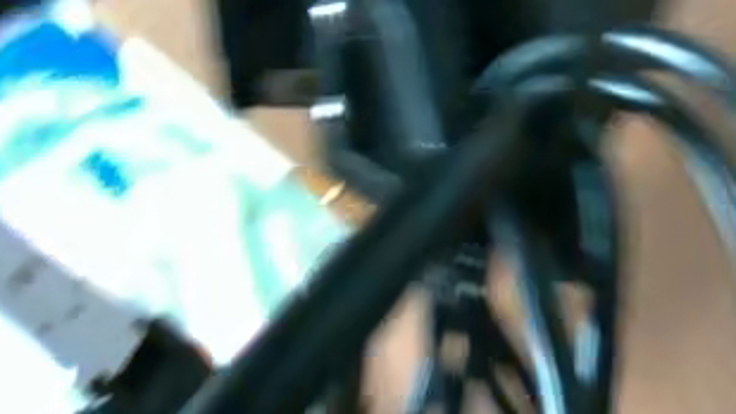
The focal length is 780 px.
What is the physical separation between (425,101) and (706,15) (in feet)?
1.57

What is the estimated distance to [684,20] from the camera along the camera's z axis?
1.791ft

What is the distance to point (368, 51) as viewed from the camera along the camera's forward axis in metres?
0.15

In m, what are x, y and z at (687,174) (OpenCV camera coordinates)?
(0.173, -0.018, 0.401)

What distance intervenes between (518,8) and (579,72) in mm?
22

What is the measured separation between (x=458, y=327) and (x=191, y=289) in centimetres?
92.0

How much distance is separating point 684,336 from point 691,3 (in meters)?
0.34

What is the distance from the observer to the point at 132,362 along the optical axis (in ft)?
1.48

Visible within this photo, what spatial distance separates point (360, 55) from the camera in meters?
0.15

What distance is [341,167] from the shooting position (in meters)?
0.16

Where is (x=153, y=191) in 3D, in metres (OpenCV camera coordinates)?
(-0.260, -0.016, 1.022)

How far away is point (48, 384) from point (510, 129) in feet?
1.21

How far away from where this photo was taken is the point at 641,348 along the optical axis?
33.2cm

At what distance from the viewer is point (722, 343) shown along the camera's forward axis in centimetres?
29.0

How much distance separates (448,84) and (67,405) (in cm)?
35.9

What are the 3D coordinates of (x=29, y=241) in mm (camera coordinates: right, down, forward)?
(-177, 20, 443)

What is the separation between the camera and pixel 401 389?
1.732 ft

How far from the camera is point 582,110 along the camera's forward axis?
11.0 cm
